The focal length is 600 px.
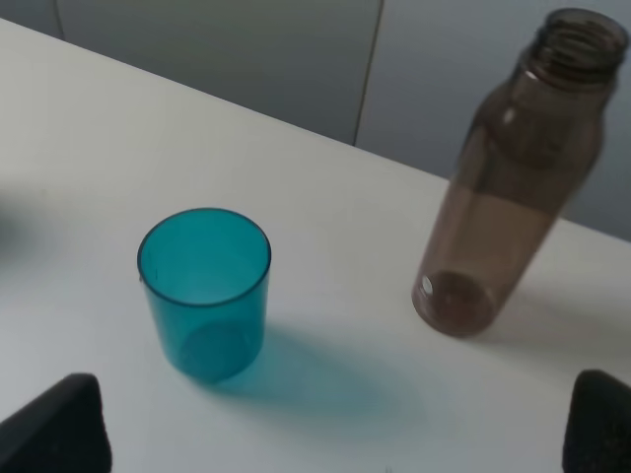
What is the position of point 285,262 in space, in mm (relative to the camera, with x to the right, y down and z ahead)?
(-24, 18, 444)

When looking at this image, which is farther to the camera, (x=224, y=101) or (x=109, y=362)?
(x=224, y=101)

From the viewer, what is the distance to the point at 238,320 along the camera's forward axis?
33.1cm

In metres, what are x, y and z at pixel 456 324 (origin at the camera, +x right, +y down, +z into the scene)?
(0.094, 0.059, 0.406)

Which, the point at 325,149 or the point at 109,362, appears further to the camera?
the point at 325,149

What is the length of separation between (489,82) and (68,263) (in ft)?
1.338

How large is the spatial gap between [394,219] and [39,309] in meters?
0.266

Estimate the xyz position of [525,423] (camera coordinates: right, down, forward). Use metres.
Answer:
(0.131, 0.116, 0.380)

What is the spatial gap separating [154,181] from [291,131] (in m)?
0.131

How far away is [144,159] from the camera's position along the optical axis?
49.9 cm

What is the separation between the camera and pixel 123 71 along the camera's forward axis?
1.876 ft

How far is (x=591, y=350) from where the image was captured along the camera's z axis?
1.379ft

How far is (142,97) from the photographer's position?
550 millimetres

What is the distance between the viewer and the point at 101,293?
412 mm

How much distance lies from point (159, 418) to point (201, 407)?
0.083 feet

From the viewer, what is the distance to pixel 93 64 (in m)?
0.574

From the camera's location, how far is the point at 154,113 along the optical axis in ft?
1.762

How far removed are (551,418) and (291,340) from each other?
173 millimetres

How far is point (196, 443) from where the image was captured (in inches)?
13.92

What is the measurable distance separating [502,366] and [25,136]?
415 millimetres

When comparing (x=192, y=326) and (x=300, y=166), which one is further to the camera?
(x=300, y=166)
